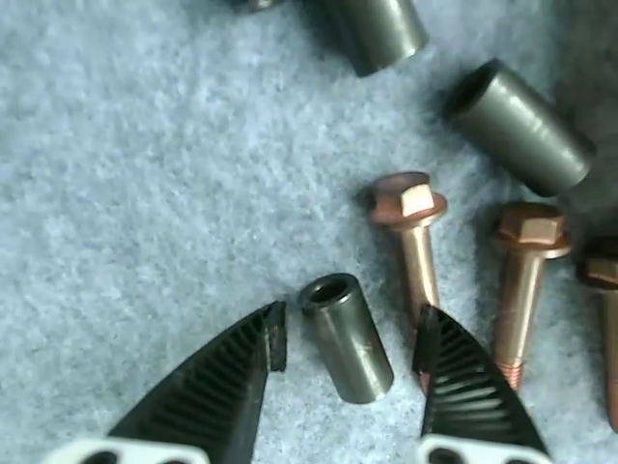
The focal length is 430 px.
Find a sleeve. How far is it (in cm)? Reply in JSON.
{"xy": [346, 339], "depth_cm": 11.2}
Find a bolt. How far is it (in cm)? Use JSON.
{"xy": [413, 233], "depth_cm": 11.0}
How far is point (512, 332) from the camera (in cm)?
12.2
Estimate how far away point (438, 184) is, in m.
0.109
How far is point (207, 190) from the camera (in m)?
0.109
